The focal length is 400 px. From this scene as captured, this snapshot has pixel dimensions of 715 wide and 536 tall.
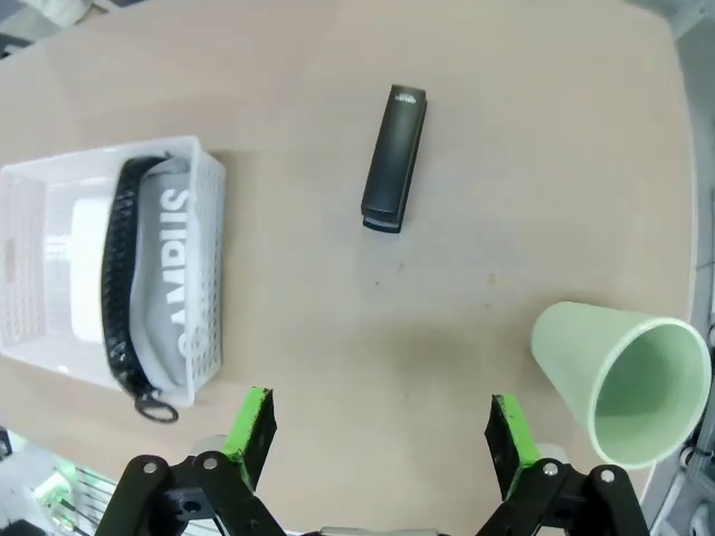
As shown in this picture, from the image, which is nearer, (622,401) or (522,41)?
(622,401)

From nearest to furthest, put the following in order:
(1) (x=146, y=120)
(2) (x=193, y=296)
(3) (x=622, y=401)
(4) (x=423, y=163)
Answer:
(3) (x=622, y=401)
(2) (x=193, y=296)
(4) (x=423, y=163)
(1) (x=146, y=120)

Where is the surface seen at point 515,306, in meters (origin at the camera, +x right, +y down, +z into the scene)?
(0.136, 0.024, 0.331)

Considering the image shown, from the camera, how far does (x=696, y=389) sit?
0.562 ft

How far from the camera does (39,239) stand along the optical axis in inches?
15.04

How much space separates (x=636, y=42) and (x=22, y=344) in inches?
30.01

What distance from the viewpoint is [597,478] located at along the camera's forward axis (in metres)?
0.082

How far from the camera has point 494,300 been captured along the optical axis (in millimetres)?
333

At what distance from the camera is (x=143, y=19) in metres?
0.361

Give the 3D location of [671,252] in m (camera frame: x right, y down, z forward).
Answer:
(0.304, -0.025, 0.307)

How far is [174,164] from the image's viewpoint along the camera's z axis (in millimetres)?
296

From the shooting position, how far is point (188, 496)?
0.285 feet

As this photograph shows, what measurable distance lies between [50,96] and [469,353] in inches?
23.45

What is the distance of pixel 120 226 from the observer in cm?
26.3

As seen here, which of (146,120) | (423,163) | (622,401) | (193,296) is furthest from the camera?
(146,120)

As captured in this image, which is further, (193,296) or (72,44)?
(72,44)

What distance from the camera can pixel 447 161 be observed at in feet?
1.086

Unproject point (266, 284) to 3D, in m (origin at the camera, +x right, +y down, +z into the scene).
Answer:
(-0.083, 0.005, 0.358)

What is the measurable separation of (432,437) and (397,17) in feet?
1.304

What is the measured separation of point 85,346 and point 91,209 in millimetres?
172

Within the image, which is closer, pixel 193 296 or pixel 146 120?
pixel 193 296

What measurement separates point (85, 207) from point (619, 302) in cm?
49.5

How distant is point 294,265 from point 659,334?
0.293 meters
